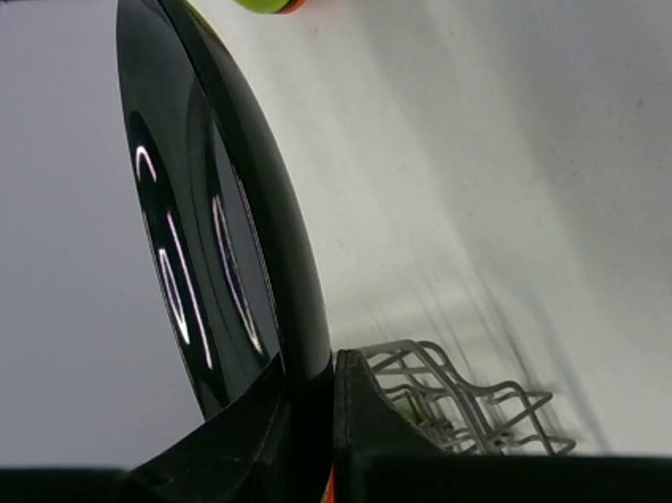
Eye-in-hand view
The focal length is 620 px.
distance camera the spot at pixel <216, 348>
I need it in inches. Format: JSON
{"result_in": 8.3}

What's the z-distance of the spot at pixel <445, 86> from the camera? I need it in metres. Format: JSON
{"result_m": 0.311}

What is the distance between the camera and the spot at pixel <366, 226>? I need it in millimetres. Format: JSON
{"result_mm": 445}

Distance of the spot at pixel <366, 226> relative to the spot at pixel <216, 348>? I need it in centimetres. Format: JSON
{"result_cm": 24.9}

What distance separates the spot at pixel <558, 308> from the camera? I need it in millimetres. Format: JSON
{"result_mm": 302}

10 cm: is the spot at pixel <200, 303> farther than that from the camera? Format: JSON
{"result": true}

